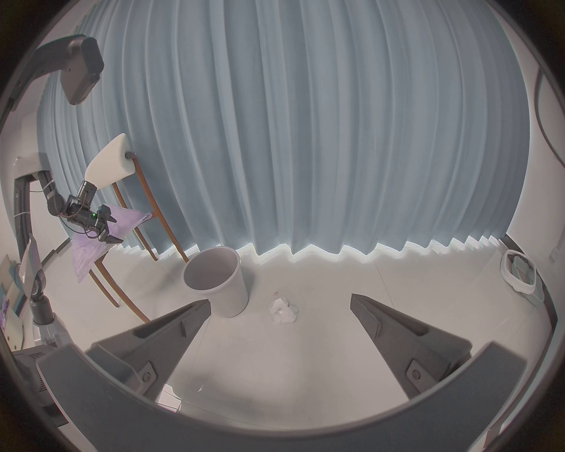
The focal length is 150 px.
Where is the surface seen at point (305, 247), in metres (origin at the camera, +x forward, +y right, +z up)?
(0.863, 0.136, -0.116)

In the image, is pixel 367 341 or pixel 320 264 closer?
pixel 367 341

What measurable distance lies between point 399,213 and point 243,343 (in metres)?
0.882

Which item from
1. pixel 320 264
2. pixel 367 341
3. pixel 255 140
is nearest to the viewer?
pixel 367 341

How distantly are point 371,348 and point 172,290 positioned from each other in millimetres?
895

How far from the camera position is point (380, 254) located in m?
0.771

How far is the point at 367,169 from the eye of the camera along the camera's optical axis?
0.550 meters

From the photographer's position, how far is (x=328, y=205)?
673 mm

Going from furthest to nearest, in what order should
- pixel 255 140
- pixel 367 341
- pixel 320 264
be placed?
1. pixel 320 264
2. pixel 255 140
3. pixel 367 341

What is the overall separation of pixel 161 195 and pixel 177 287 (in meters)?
0.470

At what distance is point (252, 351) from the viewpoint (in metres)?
0.420

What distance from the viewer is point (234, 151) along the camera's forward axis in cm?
57.9

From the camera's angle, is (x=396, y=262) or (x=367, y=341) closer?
(x=367, y=341)

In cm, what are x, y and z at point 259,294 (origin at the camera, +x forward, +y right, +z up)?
(64.8, -10.0, -30.2)

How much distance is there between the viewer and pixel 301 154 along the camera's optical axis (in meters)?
0.570

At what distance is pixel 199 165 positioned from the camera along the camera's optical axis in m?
0.604

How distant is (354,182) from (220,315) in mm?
774

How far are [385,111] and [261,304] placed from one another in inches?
35.74

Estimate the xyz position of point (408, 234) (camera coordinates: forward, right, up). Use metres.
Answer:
(0.700, 0.708, -0.047)

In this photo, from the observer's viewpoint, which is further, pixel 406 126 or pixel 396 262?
pixel 396 262

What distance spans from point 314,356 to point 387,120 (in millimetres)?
871

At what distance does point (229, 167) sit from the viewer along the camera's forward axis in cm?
64.9

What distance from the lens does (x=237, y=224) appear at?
2.703 ft
